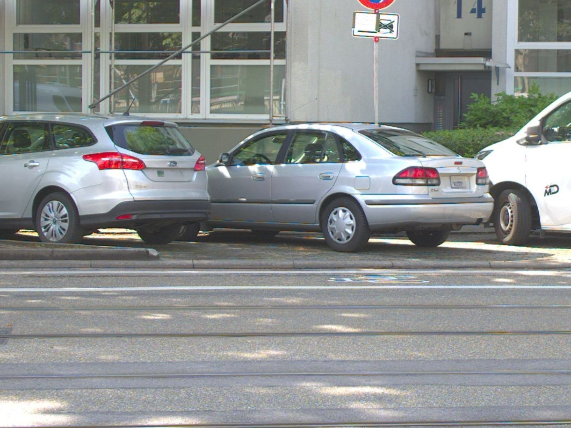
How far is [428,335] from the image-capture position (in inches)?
426

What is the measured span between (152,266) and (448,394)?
761cm

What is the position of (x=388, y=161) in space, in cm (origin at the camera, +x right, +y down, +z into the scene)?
(112, -57, 1738)

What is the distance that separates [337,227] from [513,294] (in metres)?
4.65

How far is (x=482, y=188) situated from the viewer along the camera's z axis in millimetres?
17612

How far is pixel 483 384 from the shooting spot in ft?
29.4

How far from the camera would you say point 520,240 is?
18892mm

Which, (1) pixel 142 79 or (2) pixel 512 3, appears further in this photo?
(2) pixel 512 3

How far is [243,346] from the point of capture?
1015cm

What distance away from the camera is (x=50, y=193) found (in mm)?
17497

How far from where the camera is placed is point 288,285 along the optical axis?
14.2 m

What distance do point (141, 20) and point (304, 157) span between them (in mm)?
14256

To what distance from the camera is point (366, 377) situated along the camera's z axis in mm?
9150

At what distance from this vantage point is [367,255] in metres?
17.4

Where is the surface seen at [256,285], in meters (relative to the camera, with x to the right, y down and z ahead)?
(-0.25, 0.62, 14.09)

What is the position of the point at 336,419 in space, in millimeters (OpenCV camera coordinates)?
(248, 1007, 7887)

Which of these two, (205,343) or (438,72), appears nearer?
(205,343)

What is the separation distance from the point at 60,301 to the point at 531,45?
20.3m

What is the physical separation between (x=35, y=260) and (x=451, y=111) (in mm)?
18233

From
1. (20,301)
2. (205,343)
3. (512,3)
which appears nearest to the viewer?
(205,343)

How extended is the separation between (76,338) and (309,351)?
1.63 metres

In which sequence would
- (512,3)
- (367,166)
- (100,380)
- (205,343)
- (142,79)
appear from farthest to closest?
(512,3) > (142,79) > (367,166) > (205,343) > (100,380)

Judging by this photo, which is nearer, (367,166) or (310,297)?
(310,297)
